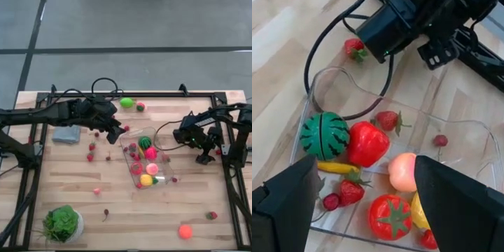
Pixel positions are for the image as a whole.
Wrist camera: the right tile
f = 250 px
the red tomato at 391,216 physical width (cm) = 4.9
the striped green melon at 323,134 distance from lens (cm) = 28.8
range to the strawberry at 388,121 (cm) = 38.4
